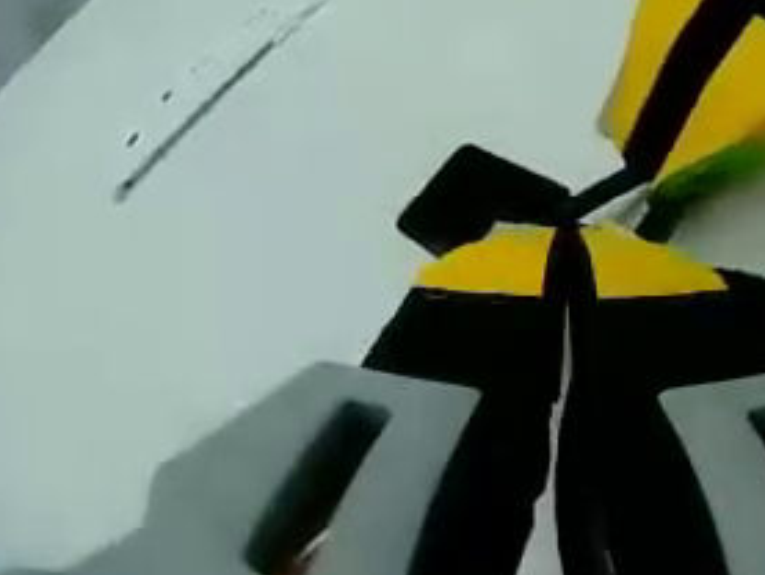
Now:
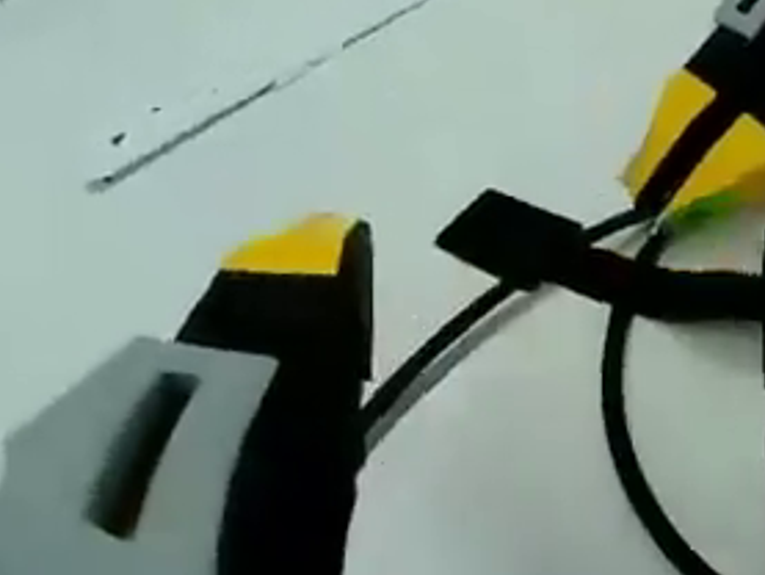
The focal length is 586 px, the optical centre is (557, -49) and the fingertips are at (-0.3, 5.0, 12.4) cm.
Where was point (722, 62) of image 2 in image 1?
out of view
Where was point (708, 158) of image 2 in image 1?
[708, 91]
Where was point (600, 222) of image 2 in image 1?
[590, 187]
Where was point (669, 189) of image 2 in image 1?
[664, 139]
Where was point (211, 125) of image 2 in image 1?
[216, 102]
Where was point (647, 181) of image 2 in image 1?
[633, 128]
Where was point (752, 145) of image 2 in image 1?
out of view
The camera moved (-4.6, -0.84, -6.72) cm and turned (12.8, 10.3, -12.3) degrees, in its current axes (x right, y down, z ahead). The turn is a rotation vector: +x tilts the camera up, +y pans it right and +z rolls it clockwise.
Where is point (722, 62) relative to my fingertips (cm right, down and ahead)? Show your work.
Match in image 1: out of view, so can't triangulate
Depth ≈ 19.5 cm
Right of the camera ≈ 5.7 cm
Down from the camera ≈ 3.8 cm
From the fingertips = (right, down, depth) − fingertips = (5.7, 3.8, 19.5) − (-0.3, 5.0, 12.4) = (6.0, -1.2, 7.1) cm
Would the fingertips close on that exact spot? no
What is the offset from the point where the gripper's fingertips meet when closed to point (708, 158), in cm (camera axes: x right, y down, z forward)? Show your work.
Match in image 1: (708, 91)
Lens distortion: large, but it mostly cancels out here
Corrected for the turn = (708, 91) rotated by (-12.8, -10.3, 12.3) degrees = (559, 254)
Disparity in x = 559 − 708 = -149 px
Pixels from centre = 559 − 557 = 2 px
Depth = (focal length × move right − pixels from centre × move ahead) / disparity = (586 × (-4.6) − 2 × (-6.72)) / (-149) = (-2695.6 − (-13.44)) / (-149) = -2682.16 / (-149) = 18.0 cm
Right of the camera ≈ 5.0 cm
Down from the camera ≈ 6.9 cm
From the fingertips = (right, down, depth) − fingertips = (5.0, 6.9, 18.0) − (-0.3, 5.0, 12.4) = (5.3, 1.9, 5.6) cm
Would the fingertips close on that exact spot? no
